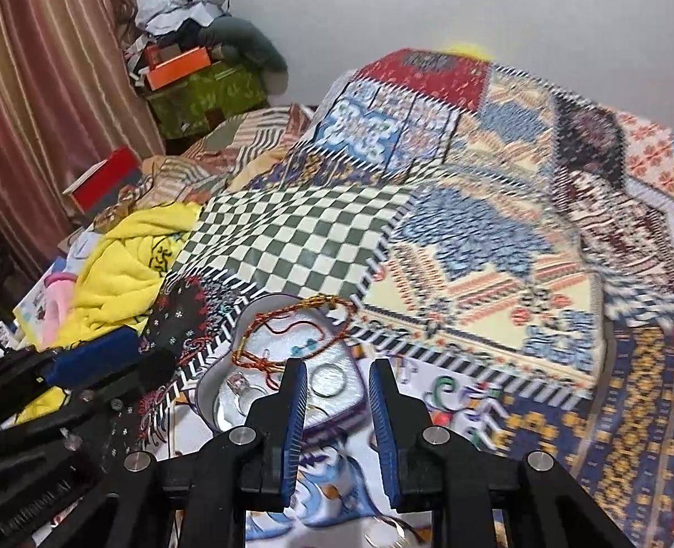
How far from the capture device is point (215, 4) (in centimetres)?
115.2

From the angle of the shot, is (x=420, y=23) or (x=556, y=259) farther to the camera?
(x=420, y=23)

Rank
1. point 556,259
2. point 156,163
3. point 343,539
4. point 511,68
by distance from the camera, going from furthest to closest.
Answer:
point 156,163, point 511,68, point 556,259, point 343,539

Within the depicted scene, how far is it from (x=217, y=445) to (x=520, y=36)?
1.43 metres

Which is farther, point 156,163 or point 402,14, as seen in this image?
point 402,14

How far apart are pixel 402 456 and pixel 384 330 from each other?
0.16m

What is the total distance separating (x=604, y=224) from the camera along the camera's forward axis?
1.232 ft

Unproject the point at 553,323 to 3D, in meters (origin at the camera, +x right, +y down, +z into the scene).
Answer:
(0.144, 0.031, 0.195)

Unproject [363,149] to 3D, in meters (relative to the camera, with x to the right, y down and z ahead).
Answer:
(0.040, -0.188, 0.497)

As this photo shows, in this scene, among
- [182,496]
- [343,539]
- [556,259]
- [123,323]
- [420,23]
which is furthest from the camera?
[420,23]

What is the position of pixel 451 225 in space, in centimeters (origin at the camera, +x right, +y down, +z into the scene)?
(9.0, -3.8, 26.0)

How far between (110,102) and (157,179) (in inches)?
38.90

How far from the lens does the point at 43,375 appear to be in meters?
0.12

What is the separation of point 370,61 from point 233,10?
0.77 metres

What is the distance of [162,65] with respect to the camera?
113.2 centimetres

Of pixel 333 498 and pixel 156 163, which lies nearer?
pixel 333 498

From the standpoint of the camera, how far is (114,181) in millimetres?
983

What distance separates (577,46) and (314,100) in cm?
124.5

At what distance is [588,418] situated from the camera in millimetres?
154

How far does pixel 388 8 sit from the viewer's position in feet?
3.48

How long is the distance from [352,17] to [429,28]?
32.6 centimetres

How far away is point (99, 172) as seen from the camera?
936 mm

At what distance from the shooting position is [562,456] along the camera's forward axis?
0.15m
